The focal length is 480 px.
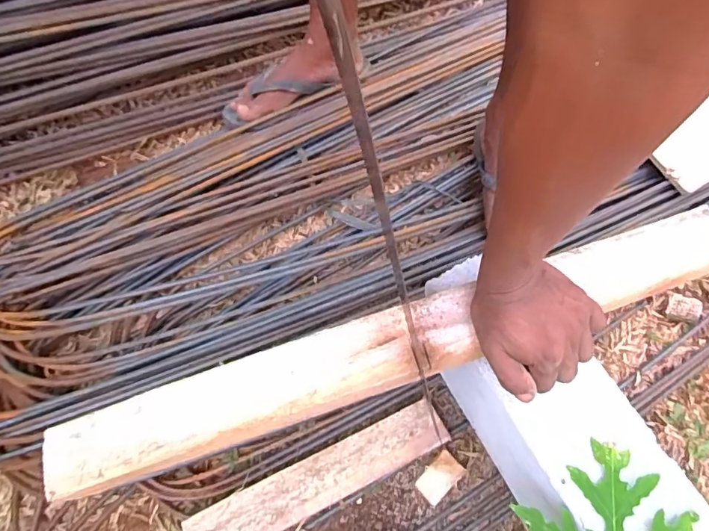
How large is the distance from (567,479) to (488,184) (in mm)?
412

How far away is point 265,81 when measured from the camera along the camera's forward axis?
31.00 inches

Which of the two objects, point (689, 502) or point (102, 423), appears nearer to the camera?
point (689, 502)

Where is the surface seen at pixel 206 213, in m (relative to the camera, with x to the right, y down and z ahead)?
(-0.218, -0.078, 0.741)

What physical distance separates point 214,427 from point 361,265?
0.359 metres

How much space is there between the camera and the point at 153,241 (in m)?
0.715

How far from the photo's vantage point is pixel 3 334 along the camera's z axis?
628mm

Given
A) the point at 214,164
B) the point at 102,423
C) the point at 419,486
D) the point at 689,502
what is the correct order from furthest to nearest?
the point at 214,164
the point at 419,486
the point at 102,423
the point at 689,502

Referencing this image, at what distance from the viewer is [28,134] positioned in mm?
878

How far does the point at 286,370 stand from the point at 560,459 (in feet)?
0.816

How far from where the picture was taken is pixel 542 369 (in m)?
0.375

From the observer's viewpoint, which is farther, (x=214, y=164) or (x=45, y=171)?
(x=45, y=171)

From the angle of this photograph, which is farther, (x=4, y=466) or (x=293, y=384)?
(x=4, y=466)

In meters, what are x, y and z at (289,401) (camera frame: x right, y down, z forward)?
(-0.054, 0.114, 0.410)

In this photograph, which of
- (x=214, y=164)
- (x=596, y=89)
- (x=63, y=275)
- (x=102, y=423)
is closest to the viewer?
(x=596, y=89)

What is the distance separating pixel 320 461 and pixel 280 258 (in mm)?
294

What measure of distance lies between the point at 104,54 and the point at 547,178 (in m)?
0.927

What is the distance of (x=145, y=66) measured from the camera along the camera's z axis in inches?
36.39

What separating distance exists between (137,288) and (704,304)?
840mm

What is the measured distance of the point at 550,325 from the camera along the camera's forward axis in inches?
14.69

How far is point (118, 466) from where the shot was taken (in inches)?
15.99

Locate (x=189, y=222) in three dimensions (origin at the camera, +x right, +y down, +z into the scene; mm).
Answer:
(-240, -63, 733)

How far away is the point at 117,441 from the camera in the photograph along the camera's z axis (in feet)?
1.361
